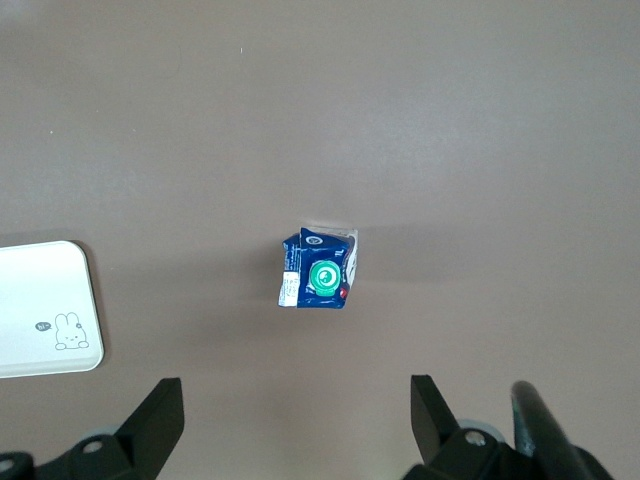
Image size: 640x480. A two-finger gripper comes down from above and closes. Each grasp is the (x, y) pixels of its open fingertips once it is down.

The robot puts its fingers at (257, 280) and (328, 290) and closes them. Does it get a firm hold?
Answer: No

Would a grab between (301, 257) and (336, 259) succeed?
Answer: No

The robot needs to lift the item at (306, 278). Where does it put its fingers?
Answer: [[279, 263], [357, 269]]

